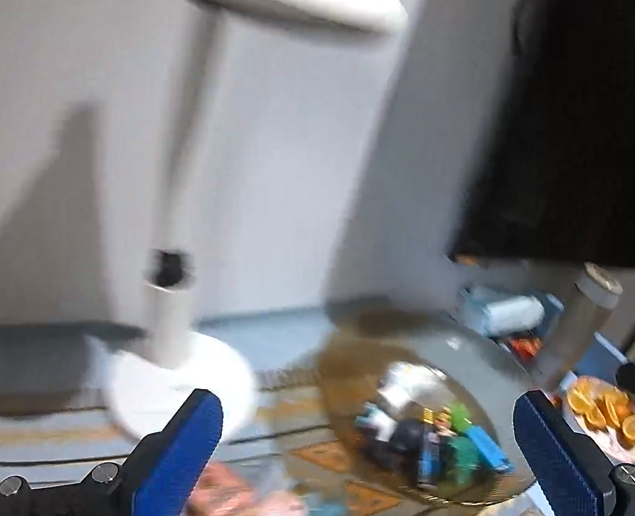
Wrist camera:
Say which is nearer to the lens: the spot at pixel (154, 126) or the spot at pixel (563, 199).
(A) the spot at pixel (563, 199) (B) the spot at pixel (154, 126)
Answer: B
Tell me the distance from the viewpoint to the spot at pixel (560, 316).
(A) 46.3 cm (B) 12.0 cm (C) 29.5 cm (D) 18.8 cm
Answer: A
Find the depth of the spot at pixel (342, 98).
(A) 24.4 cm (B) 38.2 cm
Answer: B
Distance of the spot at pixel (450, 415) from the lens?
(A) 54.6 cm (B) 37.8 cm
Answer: B
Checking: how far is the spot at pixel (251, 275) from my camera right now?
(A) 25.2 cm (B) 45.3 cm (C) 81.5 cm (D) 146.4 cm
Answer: B
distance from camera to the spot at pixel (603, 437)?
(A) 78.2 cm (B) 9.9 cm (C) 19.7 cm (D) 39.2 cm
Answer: D
